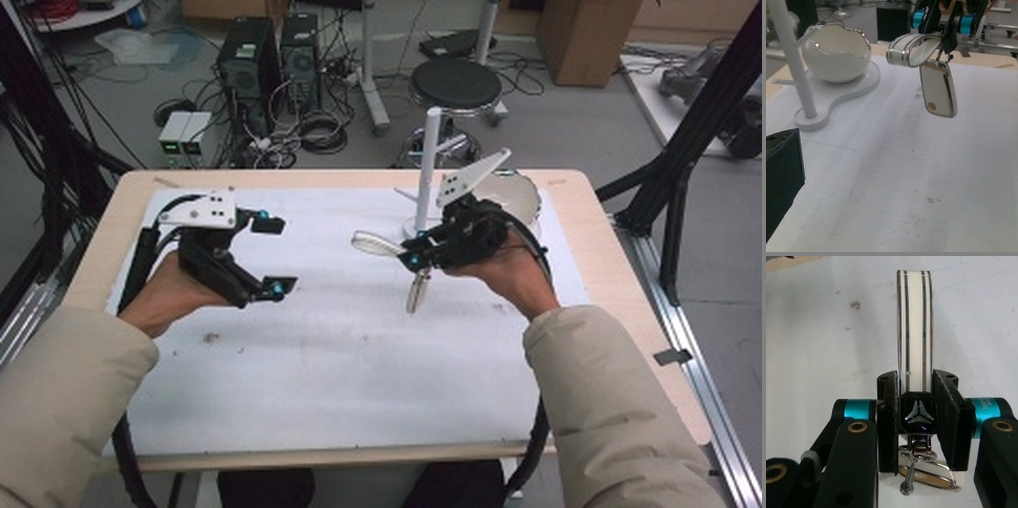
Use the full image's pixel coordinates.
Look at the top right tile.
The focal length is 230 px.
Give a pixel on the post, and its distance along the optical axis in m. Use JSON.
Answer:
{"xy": [789, 51], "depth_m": 0.305}

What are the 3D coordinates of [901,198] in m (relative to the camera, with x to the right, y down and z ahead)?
(0.011, 0.091, 0.284)

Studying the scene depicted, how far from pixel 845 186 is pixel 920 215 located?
0.339 feet

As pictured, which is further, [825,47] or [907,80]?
[907,80]

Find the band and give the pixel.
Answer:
[913,49]

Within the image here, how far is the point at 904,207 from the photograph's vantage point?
0.904 ft

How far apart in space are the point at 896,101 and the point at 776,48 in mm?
2121

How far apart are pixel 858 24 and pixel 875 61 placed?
2.383 meters

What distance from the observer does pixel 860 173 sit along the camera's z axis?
313 mm

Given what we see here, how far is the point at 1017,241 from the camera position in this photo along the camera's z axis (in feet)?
0.807

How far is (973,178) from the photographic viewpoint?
0.307 m

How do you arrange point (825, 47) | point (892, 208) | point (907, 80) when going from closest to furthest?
1. point (892, 208)
2. point (825, 47)
3. point (907, 80)

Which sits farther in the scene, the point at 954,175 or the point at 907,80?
the point at 907,80

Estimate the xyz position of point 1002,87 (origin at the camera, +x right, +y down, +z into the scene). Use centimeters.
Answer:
(23.0, -8.0, 47.4)

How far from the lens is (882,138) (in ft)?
1.188

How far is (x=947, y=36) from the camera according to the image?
19.6cm

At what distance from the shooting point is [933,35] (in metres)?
0.192

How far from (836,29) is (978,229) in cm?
44.0

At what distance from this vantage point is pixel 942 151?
13.45 inches
